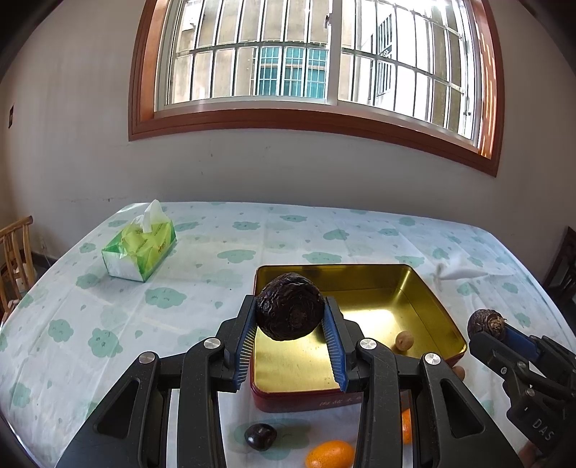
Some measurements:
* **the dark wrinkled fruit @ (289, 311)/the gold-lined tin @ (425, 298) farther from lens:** gold-lined tin
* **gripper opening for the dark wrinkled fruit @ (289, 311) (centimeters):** 3.7
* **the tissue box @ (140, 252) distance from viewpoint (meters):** 0.297
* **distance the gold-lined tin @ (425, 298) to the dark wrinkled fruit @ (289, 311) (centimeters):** 25.4
